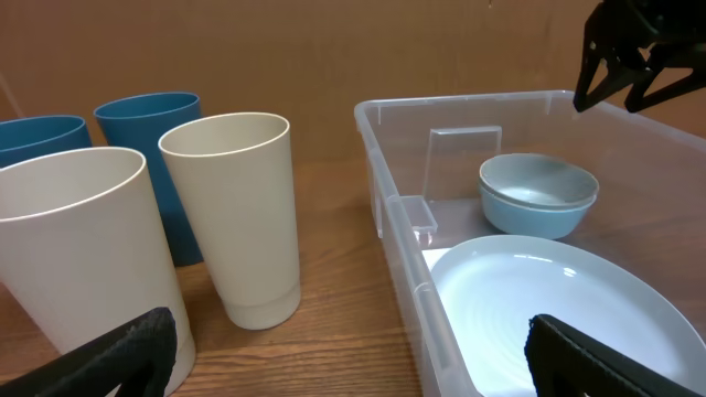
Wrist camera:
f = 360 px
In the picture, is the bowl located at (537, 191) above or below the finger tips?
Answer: above
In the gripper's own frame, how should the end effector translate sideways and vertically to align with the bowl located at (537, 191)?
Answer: 22.2 cm to the right, 10.9 cm down
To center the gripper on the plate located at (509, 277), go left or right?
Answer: right
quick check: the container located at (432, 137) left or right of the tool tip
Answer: right
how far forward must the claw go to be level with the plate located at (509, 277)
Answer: 19.0 cm
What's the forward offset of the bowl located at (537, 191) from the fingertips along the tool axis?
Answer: 32.3 cm
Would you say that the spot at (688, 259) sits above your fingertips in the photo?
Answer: yes
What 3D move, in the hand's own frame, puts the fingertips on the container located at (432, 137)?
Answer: 9.7 cm to the right, 5.4 cm down, 36.3 cm forward
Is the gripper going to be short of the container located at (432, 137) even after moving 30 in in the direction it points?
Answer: no
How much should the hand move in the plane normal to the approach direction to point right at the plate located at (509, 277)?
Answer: 14.0 cm to the right, 13.4 cm down
